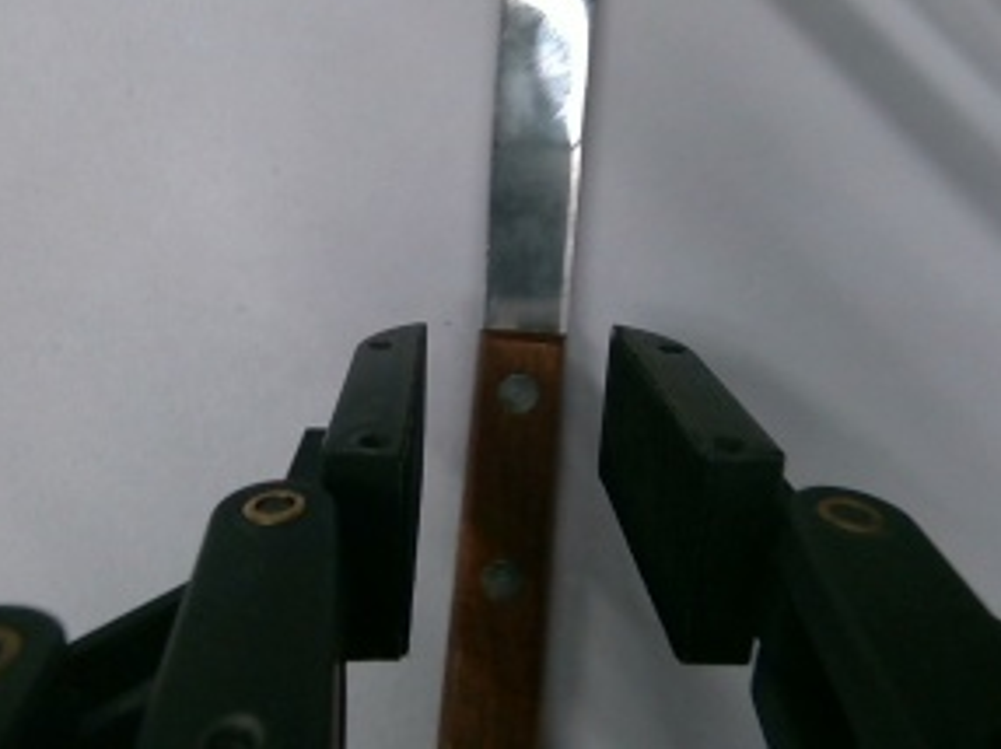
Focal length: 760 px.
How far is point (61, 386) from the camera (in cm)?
12.9
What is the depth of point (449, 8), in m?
0.13
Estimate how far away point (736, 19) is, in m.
0.12
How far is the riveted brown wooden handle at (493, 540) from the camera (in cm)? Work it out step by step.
True size ≈ 1.4 cm
Edges: (459, 538), (547, 545)
Size in pixels = √((547 − 459)² + (545 − 538)²) = 88 px
Depth = focal length × true size ÷ size in pixels = 760 × 1.4 ÷ 88 = 12.1 cm
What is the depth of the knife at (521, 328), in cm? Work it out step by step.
True size ≈ 1.2 cm
Edges: (484, 325), (561, 332)
Size in pixels = √((561 − 484)² + (332 − 325)²) = 77 px
Depth = focal length × true size ÷ size in pixels = 760 × 1.2 ÷ 77 = 11.8 cm
